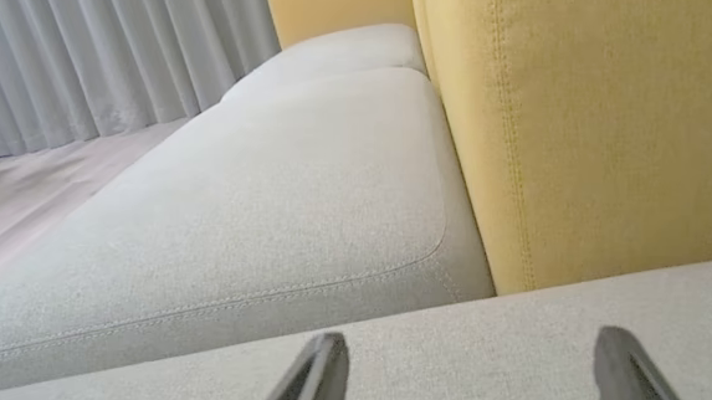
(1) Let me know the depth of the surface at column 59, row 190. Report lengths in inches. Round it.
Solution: 110 inches.
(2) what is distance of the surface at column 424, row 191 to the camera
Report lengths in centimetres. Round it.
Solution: 68 centimetres.
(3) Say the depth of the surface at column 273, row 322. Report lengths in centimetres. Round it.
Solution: 55 centimetres.
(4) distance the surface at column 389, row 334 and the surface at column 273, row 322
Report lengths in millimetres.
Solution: 204 millimetres.
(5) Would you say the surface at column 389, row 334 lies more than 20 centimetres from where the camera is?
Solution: Yes.
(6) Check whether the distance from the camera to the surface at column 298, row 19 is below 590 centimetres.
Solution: Yes.
